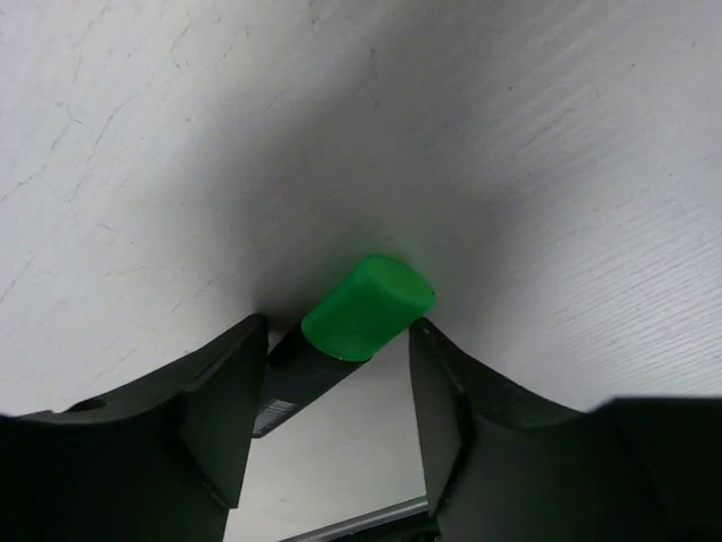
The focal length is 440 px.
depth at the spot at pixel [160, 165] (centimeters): 11.0
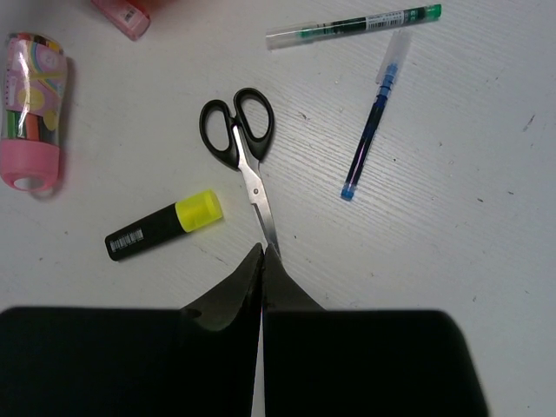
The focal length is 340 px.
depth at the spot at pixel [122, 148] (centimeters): 30.8
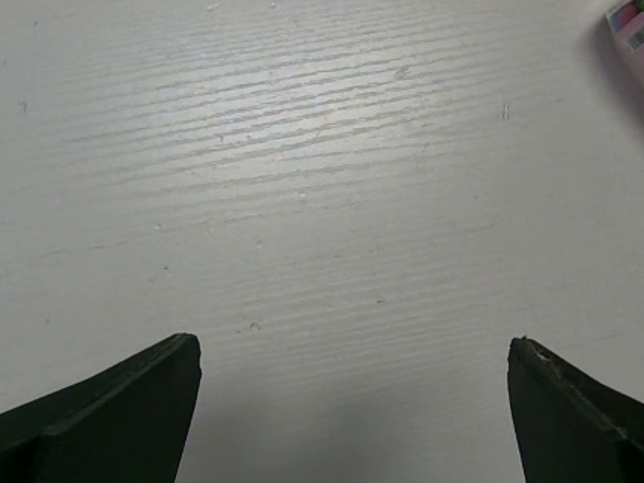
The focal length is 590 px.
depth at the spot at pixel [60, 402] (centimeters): 10.2
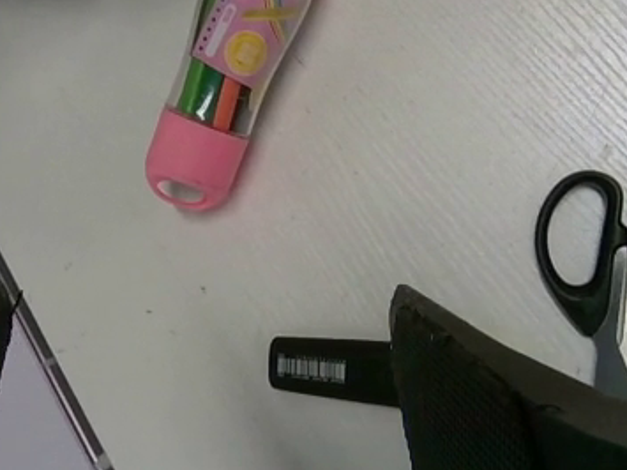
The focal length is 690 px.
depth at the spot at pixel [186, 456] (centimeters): 34.3
